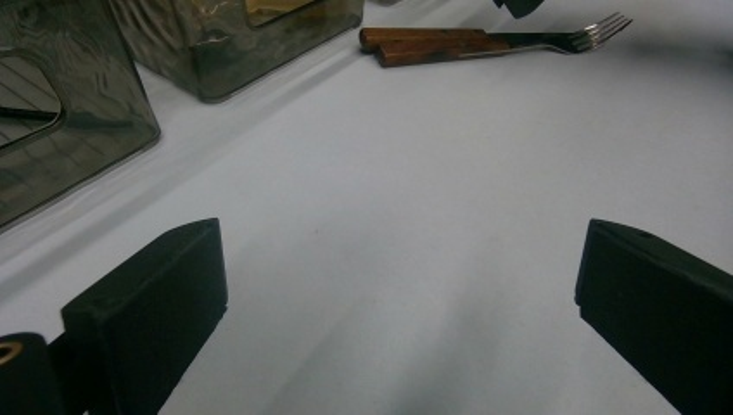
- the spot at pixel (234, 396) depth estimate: 12.0 cm.
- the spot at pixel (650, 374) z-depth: 7.1 cm.
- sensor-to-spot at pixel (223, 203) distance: 17.0 cm.
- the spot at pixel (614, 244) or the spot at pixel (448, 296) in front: The spot at pixel (614, 244).
